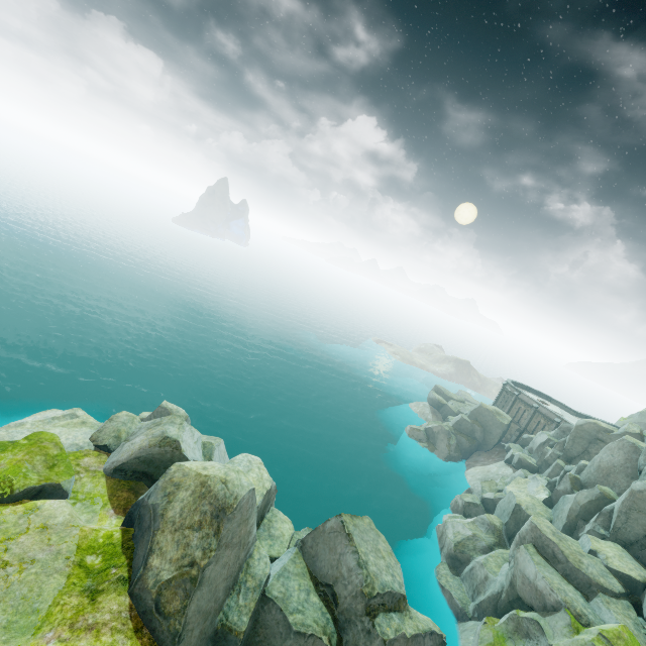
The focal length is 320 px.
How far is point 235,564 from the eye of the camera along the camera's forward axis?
40.8 feet

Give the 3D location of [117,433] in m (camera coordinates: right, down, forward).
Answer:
(-11.03, 5.93, 17.34)

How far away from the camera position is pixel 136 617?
399 inches

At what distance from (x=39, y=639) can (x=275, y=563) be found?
8417 millimetres

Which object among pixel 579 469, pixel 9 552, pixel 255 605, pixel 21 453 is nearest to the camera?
pixel 9 552

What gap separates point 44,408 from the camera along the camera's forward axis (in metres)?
29.9

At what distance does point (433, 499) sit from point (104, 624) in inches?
1559

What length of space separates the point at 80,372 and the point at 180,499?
36.7 metres

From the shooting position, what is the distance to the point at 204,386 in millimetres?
46344

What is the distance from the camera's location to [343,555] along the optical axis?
14.0 meters

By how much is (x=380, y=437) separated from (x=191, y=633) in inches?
1883

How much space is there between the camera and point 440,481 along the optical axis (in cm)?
4362

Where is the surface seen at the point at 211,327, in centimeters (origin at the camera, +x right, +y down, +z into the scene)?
(-2734, 111, 7919)

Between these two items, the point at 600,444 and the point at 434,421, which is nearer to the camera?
the point at 600,444

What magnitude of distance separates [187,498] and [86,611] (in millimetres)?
3848

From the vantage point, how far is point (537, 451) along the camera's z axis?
39.6 meters

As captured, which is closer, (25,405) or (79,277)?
(25,405)

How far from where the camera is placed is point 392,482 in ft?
146

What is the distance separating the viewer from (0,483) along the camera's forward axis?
1181 centimetres

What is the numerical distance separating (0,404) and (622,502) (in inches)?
1977

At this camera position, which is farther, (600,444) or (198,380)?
(198,380)

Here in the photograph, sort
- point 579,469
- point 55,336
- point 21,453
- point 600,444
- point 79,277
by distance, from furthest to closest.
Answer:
1. point 79,277
2. point 55,336
3. point 600,444
4. point 579,469
5. point 21,453

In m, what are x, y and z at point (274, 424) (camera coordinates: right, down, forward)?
(-8.57, 17.76, 56.56)
